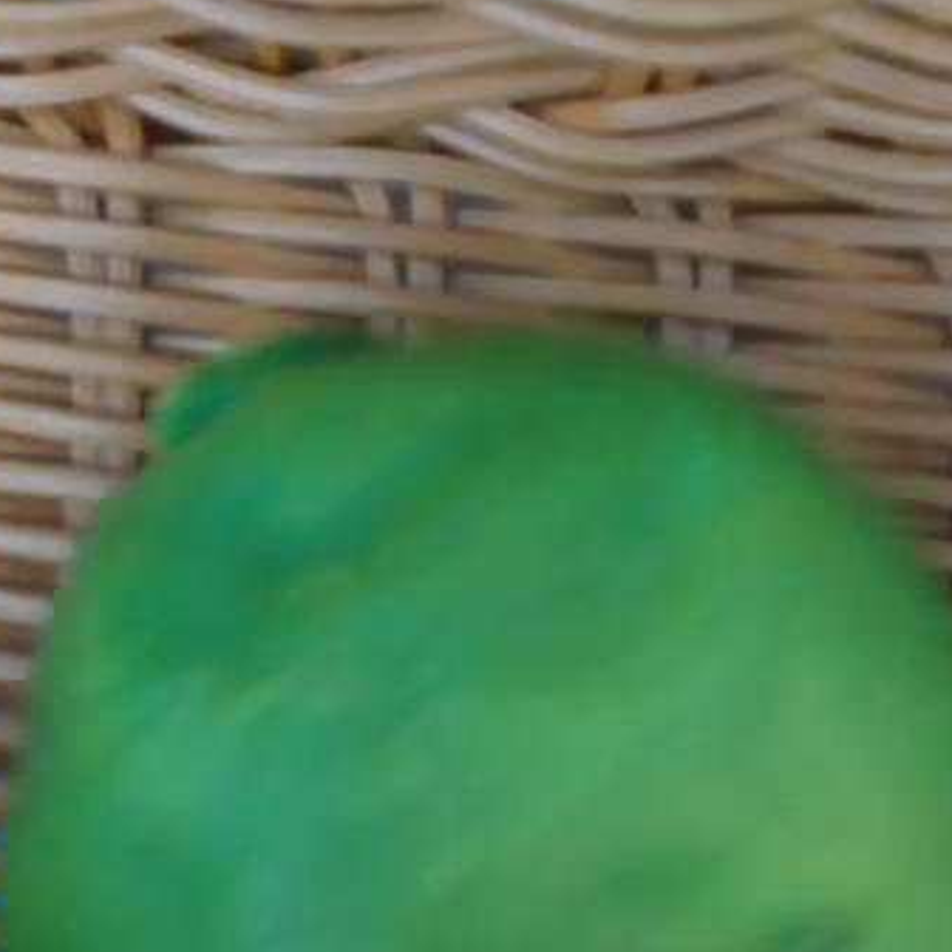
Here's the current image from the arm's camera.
Question: Relative to the gripper's current aim, how far over and up or down is the green round fruit located at [539, 738]? In centimeters, please.
Answer: Right: 0.5cm / up: 2.4cm

